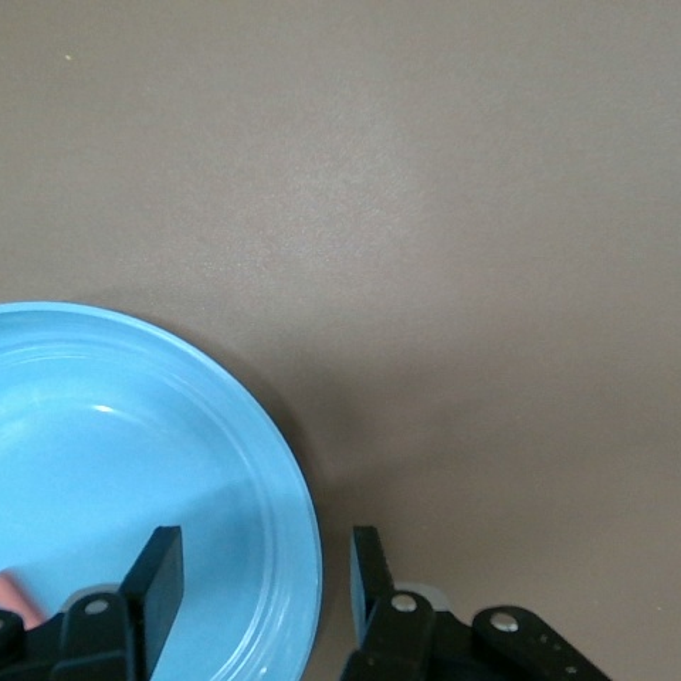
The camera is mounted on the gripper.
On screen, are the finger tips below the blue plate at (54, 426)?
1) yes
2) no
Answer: 1
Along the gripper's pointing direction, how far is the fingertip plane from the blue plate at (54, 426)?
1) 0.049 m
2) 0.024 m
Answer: 1
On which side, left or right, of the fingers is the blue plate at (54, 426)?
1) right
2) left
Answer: 2
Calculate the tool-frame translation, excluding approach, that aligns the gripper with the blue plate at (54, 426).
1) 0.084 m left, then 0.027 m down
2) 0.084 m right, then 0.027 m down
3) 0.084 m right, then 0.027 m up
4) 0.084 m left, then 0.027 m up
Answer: 4
